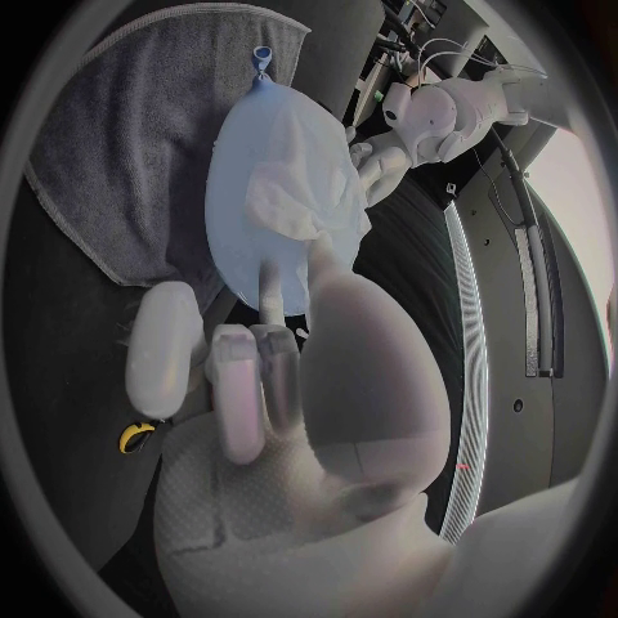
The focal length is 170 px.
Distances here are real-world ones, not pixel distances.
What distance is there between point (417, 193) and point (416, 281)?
111.2cm

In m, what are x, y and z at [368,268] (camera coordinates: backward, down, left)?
(-1.029, -0.204, -0.399)

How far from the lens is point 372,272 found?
1028mm

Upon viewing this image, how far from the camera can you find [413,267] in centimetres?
116.2

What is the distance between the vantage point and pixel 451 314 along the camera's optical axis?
114.6cm

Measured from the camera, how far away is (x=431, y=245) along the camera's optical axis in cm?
134.0

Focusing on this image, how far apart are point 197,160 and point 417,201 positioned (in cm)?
209.6

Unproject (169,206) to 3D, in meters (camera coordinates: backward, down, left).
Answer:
(-0.116, -0.073, 0.120)

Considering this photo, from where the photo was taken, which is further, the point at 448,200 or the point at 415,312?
the point at 448,200

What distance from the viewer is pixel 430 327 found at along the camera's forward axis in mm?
1038

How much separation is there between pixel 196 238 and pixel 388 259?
117.6 cm

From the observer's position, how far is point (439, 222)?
1557mm

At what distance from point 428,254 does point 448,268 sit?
32.5cm

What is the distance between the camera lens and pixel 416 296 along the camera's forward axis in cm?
107.9

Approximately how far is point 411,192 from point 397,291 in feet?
3.929

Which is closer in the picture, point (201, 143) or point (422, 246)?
point (201, 143)

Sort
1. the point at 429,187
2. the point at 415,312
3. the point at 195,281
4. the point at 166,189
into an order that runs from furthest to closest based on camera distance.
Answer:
the point at 429,187, the point at 415,312, the point at 195,281, the point at 166,189

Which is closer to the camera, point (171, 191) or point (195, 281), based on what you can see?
point (171, 191)

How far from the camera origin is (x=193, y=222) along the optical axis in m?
0.162

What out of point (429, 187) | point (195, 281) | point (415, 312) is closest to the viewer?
point (195, 281)

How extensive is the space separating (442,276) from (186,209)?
1.752 meters

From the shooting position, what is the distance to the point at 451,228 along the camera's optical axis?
5.103 feet

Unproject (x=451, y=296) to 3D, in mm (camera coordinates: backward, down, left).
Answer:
(-1216, -90, -1294)
